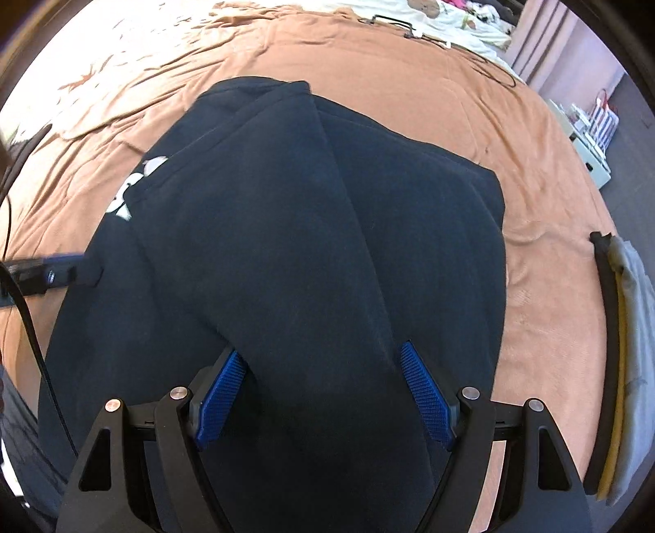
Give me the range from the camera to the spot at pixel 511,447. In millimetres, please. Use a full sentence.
The spot at pixel 511,447 appears at a camera distance of 54 mm.

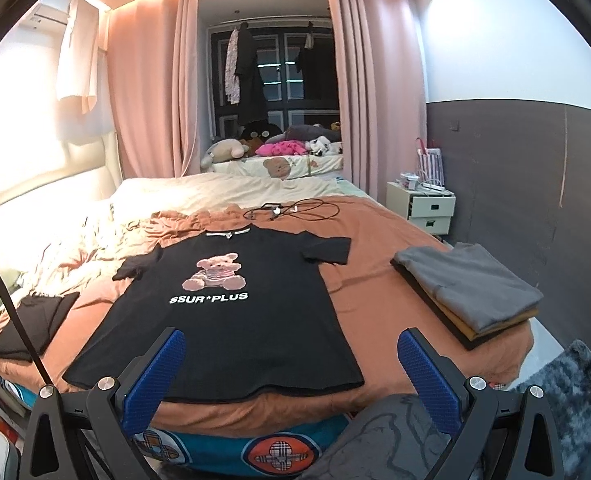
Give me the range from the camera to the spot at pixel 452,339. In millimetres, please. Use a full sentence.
The spot at pixel 452,339 appears at a camera distance of 411 mm.

